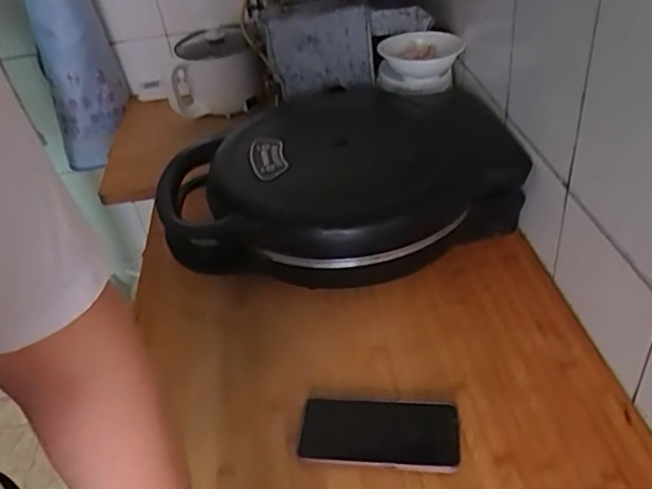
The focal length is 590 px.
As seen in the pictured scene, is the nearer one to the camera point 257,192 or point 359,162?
point 257,192

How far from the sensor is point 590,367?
0.656m

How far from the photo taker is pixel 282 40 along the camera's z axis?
0.872 metres

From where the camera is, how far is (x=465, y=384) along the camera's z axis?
25.89 inches

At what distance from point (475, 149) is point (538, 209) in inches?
4.85

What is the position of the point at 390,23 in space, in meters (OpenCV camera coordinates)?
(0.105, -0.357, 0.949)

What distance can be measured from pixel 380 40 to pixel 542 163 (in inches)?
13.58

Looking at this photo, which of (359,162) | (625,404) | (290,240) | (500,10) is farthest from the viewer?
(359,162)

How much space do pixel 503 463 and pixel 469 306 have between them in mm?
198

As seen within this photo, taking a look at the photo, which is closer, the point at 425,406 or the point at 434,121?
the point at 425,406

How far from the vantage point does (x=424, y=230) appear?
0.698m

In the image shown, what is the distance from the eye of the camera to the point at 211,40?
1.087m

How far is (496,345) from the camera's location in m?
0.685

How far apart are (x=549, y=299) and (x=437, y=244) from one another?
151 mm

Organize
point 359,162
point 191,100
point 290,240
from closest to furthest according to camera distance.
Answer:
point 290,240, point 359,162, point 191,100

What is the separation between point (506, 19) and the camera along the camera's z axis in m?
0.799

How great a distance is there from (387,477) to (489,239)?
0.382 m

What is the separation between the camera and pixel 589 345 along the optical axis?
2.228 ft

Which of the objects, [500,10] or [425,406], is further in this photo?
[500,10]

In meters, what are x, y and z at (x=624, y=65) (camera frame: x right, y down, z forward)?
(0.396, -0.238, 0.776)

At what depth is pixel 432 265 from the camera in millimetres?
781

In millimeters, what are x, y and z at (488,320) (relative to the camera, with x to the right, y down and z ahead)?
(196, 91, 710)

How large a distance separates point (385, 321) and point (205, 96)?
2.074 feet
